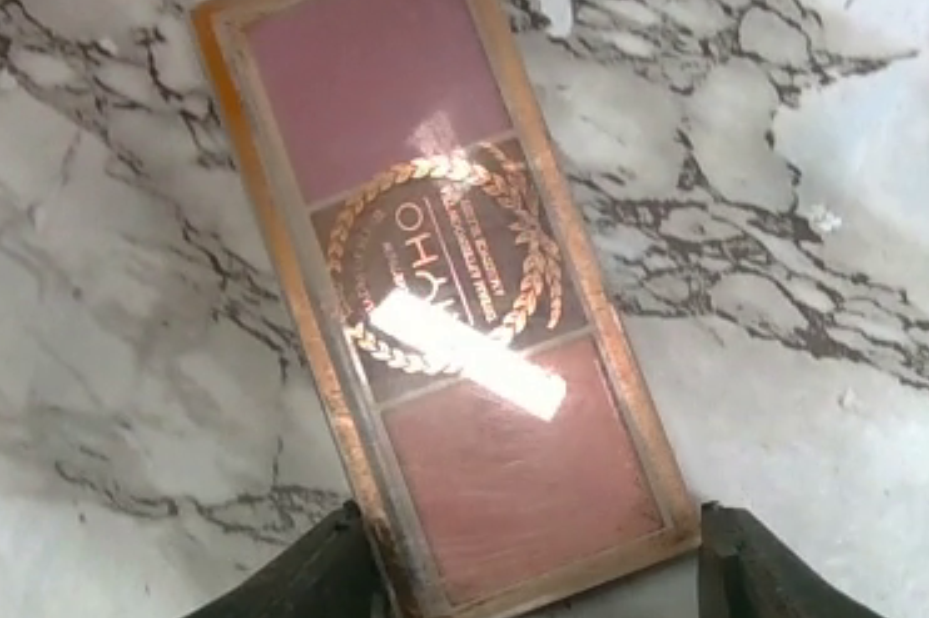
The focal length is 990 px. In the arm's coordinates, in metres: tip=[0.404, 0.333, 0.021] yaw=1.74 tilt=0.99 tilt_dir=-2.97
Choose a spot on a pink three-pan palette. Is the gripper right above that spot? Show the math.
Pink three-pan palette: pixel (494, 424)
Going straight down, the gripper lands at: (551, 535)
Error right in the image ≈ -0.009 m
Error up in the image ≈ 0.018 m
Image right, in the arm's axes = (cos(yaw), sin(yaw)) = (cos(1.74), sin(1.74)) = (-0.168, 0.986)
Image up, in the arm's axes = (-sin(yaw), cos(yaw)) = (-0.986, -0.168)
Move = error right · image right + error up · image up = -0.009 · (-0.168, 0.986) + 0.018 · (-0.986, -0.168) = (-0.016, -0.012) m
Goal = tip + move = (0.404, 0.333) + (-0.016, -0.012) = (0.388, 0.321) m
Length of the move = √((-0.016)² + (-0.012)²) = 0.02000 m
Lined up (within 0.02 m)? 0.02000 ≥ 0.02, so no
